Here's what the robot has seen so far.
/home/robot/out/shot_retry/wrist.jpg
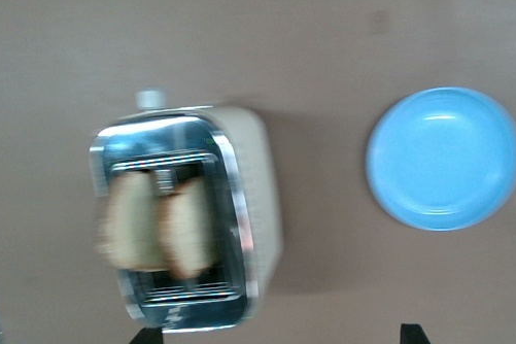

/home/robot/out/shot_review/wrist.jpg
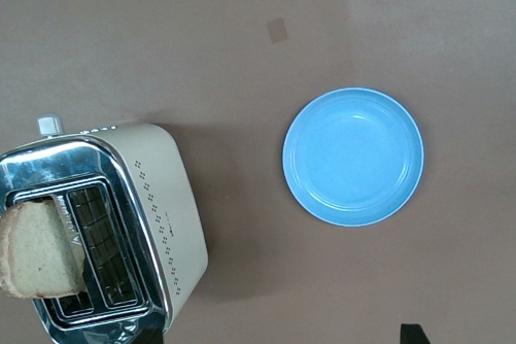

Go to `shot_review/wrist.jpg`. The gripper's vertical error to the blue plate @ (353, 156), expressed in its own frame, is 6.5 centimetres up.
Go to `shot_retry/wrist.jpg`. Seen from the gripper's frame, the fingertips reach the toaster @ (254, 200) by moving 5.4 centimetres left, 1.7 centimetres up and 30.1 centimetres forward.
